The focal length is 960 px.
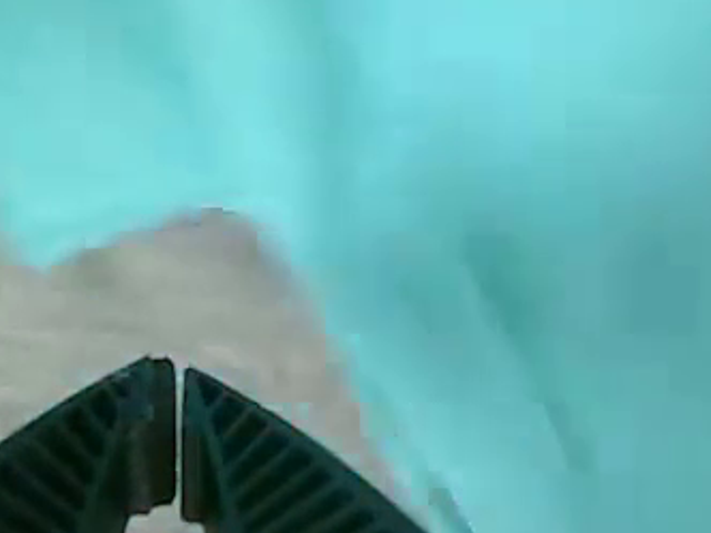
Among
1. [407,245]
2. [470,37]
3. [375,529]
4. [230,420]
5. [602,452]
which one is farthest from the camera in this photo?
[602,452]

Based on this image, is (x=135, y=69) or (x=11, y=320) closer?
(x=135, y=69)

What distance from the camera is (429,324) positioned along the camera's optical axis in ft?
0.681

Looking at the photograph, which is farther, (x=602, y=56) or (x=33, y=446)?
(x=602, y=56)

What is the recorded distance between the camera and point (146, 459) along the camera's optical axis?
11.7cm

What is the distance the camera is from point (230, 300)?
20.3 centimetres

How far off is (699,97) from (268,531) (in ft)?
0.400

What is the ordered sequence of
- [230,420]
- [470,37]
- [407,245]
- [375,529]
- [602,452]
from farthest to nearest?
[602,452]
[407,245]
[470,37]
[230,420]
[375,529]

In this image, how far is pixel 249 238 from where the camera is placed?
19.5 cm

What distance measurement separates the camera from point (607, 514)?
238mm

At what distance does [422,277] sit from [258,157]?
4.3 centimetres

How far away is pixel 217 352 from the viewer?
0.210 meters

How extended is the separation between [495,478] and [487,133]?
0.290 ft

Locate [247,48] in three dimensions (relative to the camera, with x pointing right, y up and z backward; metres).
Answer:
(-0.020, 0.040, -0.173)

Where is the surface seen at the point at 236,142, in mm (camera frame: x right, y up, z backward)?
(-23, 24, -183)

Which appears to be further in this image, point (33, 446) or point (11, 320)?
point (11, 320)

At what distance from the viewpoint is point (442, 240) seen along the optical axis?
0.645 feet

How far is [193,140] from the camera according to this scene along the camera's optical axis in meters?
0.183

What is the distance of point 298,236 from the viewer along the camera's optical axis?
0.195 metres

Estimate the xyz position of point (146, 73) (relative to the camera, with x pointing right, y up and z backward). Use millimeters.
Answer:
(-39, 36, -175)

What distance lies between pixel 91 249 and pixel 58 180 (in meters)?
0.017

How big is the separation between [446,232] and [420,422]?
0.050m

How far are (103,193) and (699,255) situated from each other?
0.118 meters
